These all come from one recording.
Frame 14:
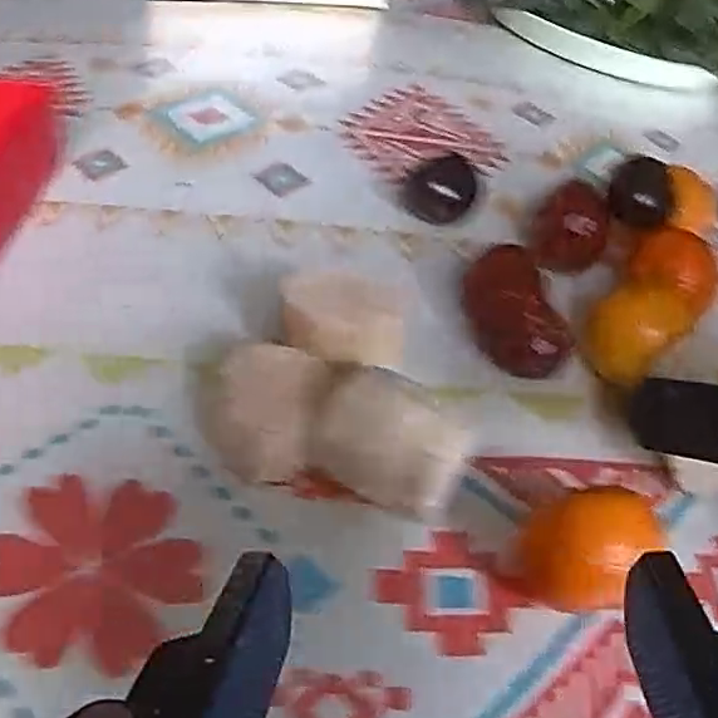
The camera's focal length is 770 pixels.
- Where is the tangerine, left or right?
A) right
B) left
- A)
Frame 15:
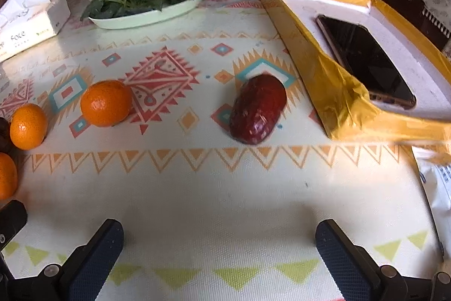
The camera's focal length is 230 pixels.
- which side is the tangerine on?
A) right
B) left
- B)
